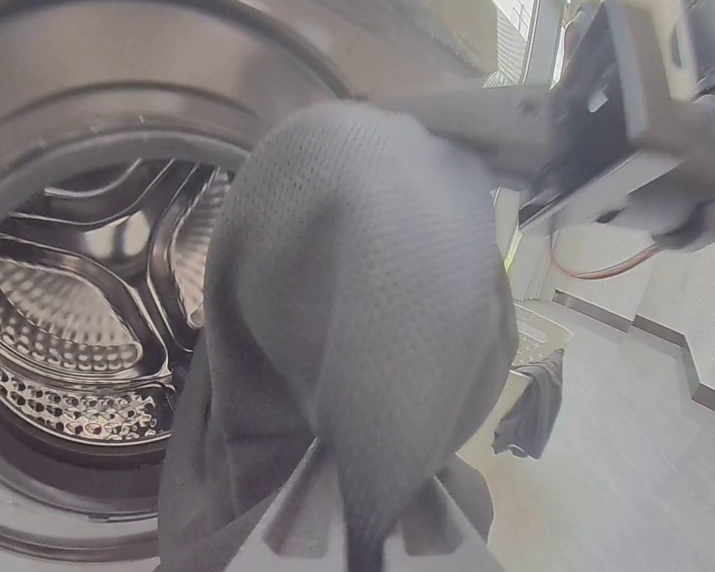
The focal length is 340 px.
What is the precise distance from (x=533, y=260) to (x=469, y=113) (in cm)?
219.8

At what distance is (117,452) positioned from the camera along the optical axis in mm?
276

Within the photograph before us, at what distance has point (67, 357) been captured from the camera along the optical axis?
416 millimetres

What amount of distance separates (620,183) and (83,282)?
0.55 metres

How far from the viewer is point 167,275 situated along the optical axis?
18.02 inches

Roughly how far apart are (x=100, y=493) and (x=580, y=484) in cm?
100.3

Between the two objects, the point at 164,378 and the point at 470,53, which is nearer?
the point at 470,53

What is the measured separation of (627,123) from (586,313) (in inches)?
103.50

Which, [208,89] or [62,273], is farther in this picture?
[62,273]

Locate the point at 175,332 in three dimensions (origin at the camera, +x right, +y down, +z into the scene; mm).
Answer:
(-295, 80, 513)

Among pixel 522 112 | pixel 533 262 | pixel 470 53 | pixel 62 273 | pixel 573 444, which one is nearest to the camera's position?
pixel 522 112

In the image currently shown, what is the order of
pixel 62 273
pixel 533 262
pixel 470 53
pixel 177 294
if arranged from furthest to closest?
pixel 533 262 > pixel 177 294 > pixel 62 273 > pixel 470 53

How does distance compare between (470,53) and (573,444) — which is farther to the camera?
(573,444)

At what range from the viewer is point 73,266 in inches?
14.34

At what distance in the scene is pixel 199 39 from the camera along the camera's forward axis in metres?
0.14

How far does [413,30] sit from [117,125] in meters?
0.22

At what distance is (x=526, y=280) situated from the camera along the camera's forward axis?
6.778ft

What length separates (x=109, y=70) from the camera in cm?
12.3

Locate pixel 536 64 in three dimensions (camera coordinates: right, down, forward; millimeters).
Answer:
(1075, -1287, 1610)

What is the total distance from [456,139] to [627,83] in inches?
2.14

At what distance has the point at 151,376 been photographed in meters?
0.52

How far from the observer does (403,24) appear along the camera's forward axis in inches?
8.15

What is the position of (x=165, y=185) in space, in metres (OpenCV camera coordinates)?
(-0.258, -0.131, 0.404)
